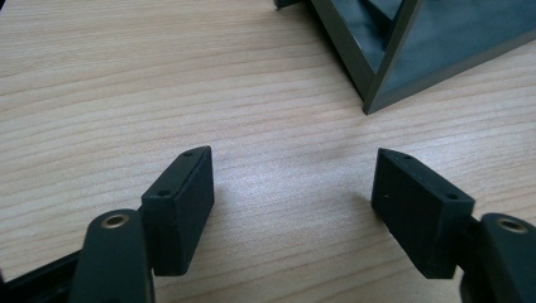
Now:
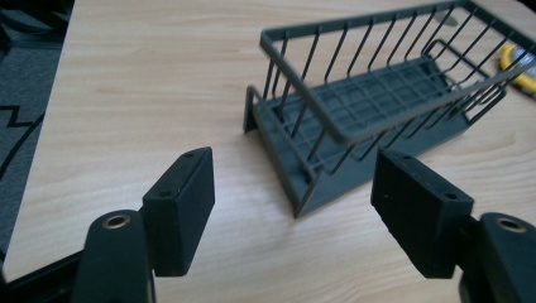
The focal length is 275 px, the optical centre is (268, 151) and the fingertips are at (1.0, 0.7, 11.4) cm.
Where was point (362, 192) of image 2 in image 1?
[475, 75]
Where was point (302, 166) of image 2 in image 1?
[378, 17]
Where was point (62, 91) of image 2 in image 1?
out of view
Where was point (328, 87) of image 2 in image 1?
out of view
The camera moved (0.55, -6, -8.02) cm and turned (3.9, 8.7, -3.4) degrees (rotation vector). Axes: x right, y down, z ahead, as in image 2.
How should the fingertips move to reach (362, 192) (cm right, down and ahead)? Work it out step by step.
In image 1: (475, 75)
Lens distortion: small
Corrected for the turn = (475, 75) rotated by (-3.9, -8.7, 3.4) degrees = (417, 111)
Parallax in y = 111 - 192 = -81 px
Pixels from centre = 111 - 151 = -40 px
Depth = (focal length * move down - pixels from centre * move ahead) / parallax = (275 * (-6) - (-40) * (-8.02)) / (-81) = (-1650 - 320.8) / (-81) = -1970.8 / (-81) = 24.3 cm
Right of the camera = (x - centre x) * depth / focal length = (362 - 268) * 24.3 / 275 = 8.3 cm
Down from the camera = (y - centre y) * depth / focal length = (192 - 151) * 24.3 / 275 = 3.6 cm
From the fingertips = (right, down, depth) - fingertips = (8.3, 3.6, 24.3) - (1.0, 0.7, 11.4) = (7.3, 2.9, 12.9) cm
Is that point where the fingertips would close? no
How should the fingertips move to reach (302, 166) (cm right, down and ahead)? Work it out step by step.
In image 1: (378, 17)
Lens distortion: small
Corrected for the turn = (378, 17) rotated by (-3.9, -8.7, 3.4) degrees = (336, 50)
Parallax in y = 50 - 166 = -116 px
Pixels from centre = 50 - 151 = -101 px
Depth = (focal length * move down - pixels from centre * move ahead) / parallax = (275 * (-6) - (-101) * (-8.02)) / (-116) = (-1650 - 810.02) / (-116) = -2460.02 / (-116) = 21.2 cm
Right of the camera = (x - centre x) * depth / focal length = (302 - 268) * 21.2 / 275 = 2.6 cm
Down from the camera = (y - centre y) * depth / focal length = (166 - 151) * 21.2 / 275 = 1.2 cm
From the fingertips = (right, down, depth) - fingertips = (2.6, 1.2, 21.2) - (1.0, 0.7, 11.4) = (1.6, 0.5, 9.8) cm
Is that point where the fingertips would close? no
